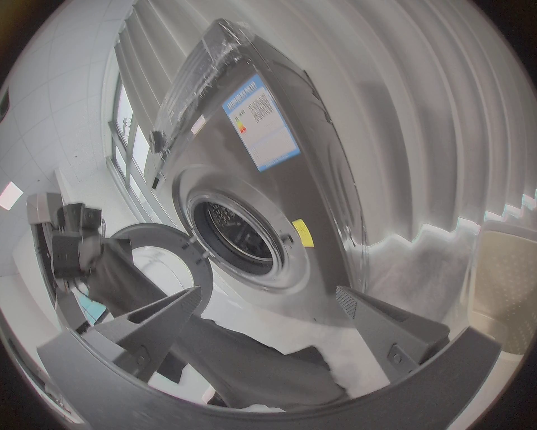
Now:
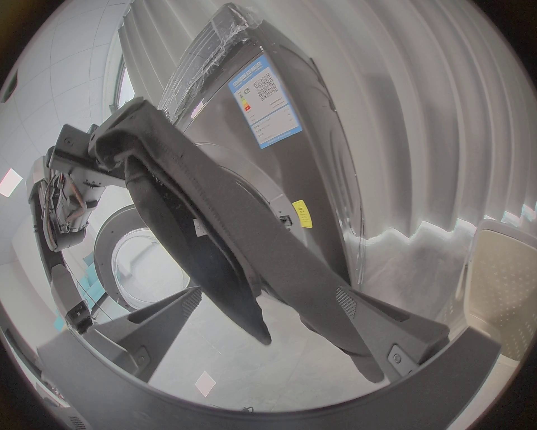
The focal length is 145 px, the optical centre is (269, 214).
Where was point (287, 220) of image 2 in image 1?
[288, 238]
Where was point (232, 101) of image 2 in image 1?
[227, 123]
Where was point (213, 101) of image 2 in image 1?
[208, 123]
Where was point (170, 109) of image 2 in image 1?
[166, 131]
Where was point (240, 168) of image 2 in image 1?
[239, 189]
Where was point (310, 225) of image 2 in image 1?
[311, 244]
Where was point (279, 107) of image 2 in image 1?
[275, 129]
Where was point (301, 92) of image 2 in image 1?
[296, 111]
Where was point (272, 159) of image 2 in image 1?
[270, 180]
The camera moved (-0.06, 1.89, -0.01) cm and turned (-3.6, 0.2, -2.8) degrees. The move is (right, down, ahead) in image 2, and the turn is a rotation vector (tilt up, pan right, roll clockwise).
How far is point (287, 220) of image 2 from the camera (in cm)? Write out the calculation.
Same point in image 1: (288, 238)
Lens distortion: small
Without the rotation = (288, 238) rotated by (3.6, -0.2, 2.8) degrees = (286, 230)
Parallax in y = 230 - 220 = 10 px
Pixels from centre = 230 - 214 = 16 px
Depth = (focal length * move down - pixels from centre * move ahead) / parallax = (145 * 1.89 - 16 * (-0.01)) / 10 = (274.05 - (-0.16)) / 10 = 274.21 / 10 = 27.4 cm
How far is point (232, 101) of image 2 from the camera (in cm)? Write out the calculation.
Same point in image 1: (227, 123)
Lens distortion: too large to triangulate
Depth by eye ≈ 17.2 cm
